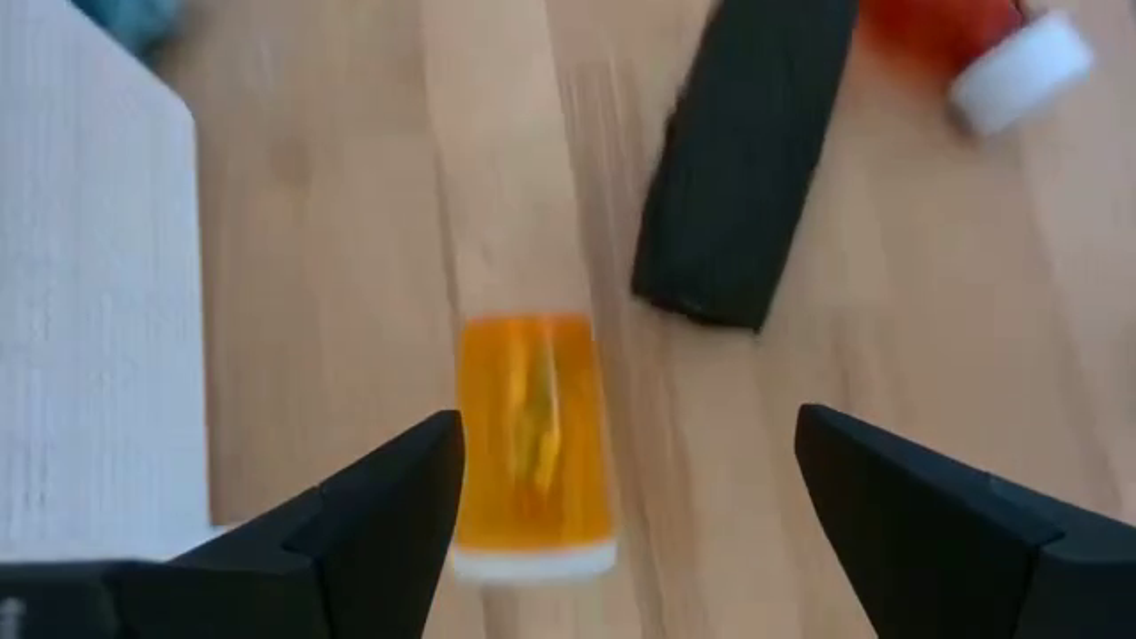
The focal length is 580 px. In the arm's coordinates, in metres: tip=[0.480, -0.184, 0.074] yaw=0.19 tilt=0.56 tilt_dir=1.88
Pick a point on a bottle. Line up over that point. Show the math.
Bottle: pixel (1007, 54)
Spot straight below the gripper: (623, 432)
Offset right in the image ≈ 0.108 m
Offset up in the image ≈ 0.101 m
Image right, in the arm's axes = (cos(yaw), sin(yaw)) = (cos(0.19), sin(0.19)) = (0.982, 0.189)
Image up, in the arm's axes = (-sin(yaw), cos(yaw)) = (-0.189, 0.982)
Move = offset right · image right + offset up · image up = 0.108 · (0.982, 0.189) + 0.101 · (-0.189, 0.982) = (0.087, 0.120) m
New position = tip + move = (0.480, -0.184) + (0.087, 0.120) = (0.567, -0.064) m
Length of the move = √(0.087² + 0.120²) = 0.148 m
Already lined up (within 0.02 m)? 0.148 ≥ 0.02, so no
